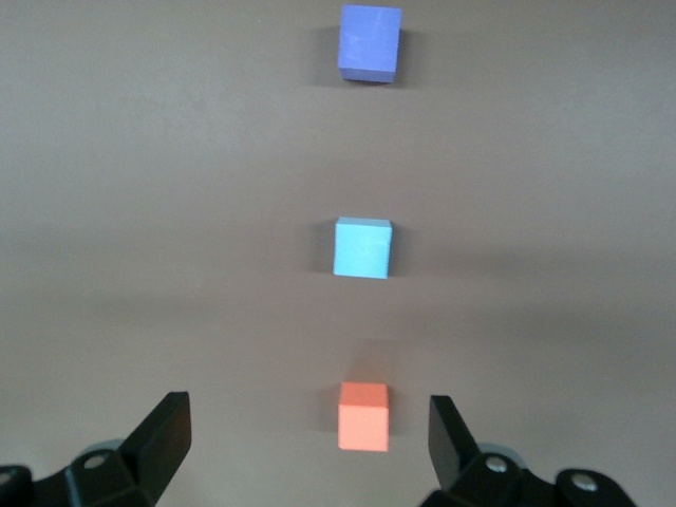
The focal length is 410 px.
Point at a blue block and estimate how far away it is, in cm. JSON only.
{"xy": [370, 29], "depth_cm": 41.5}
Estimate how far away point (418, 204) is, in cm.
51.0
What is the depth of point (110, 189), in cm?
53.2
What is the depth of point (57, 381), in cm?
60.3
